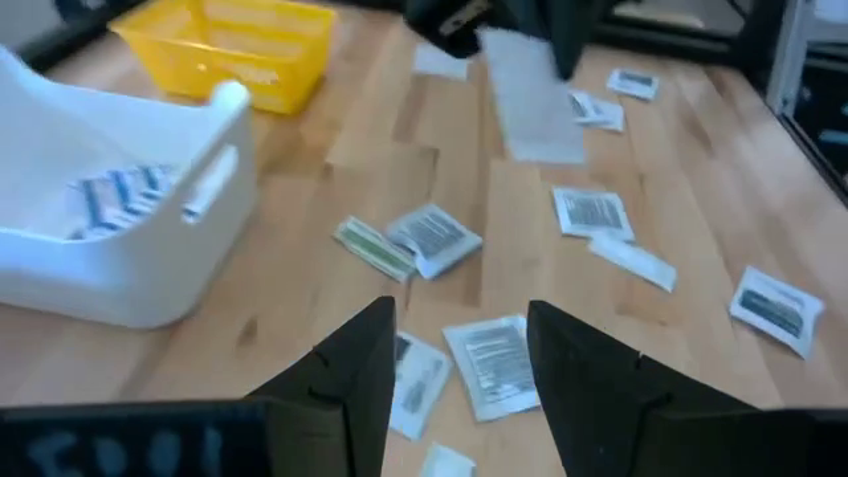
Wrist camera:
Query: Give me the side offset to the white square packet at 422,363, measured from the fingertips. Give it in cm.
Result: left 1.4
Query: How far ahead of your fingertips is the white square packet at 422,363, counting only the way the gripper faces? Give it in cm.
Result: 10.1
